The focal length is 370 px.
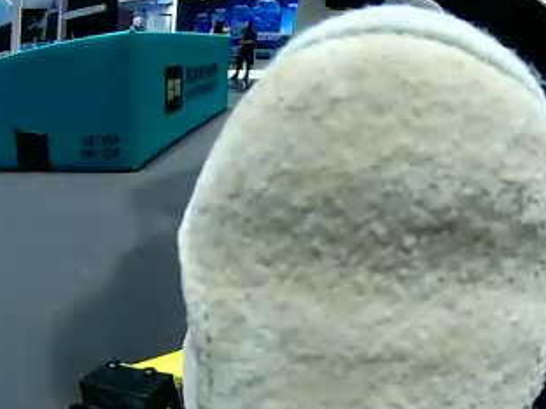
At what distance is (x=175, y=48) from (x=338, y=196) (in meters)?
0.435

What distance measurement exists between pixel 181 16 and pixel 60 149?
5.434 meters

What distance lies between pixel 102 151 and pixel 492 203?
1.268 ft

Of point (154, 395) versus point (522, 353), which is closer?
point (522, 353)

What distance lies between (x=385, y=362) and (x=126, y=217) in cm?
26.0

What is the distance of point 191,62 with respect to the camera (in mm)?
474

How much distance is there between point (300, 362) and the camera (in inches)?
2.03

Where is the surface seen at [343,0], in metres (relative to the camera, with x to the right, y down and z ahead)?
(0.037, -0.126, 0.201)

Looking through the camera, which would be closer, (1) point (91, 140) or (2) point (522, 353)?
(2) point (522, 353)

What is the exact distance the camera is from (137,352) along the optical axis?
0.491 ft

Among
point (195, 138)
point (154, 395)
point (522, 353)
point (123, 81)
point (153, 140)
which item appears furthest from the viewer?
point (195, 138)

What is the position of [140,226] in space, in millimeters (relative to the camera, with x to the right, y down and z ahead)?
(-98, 15, 260)

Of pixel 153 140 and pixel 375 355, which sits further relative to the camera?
pixel 153 140

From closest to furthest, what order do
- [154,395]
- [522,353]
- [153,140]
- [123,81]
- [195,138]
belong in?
[522,353], [154,395], [123,81], [153,140], [195,138]

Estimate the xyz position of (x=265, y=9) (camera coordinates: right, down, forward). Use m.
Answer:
(-0.253, -2.745, 4.775)

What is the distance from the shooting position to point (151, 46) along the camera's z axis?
1.169 feet

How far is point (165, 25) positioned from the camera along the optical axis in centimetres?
501.6

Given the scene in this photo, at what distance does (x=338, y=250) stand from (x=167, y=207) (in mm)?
258

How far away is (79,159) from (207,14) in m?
5.320

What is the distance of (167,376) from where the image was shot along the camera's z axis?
7.8cm

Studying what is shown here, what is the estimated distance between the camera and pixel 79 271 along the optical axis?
206 mm

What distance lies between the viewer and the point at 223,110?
65.9 centimetres

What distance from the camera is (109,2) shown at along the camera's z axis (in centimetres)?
473.8
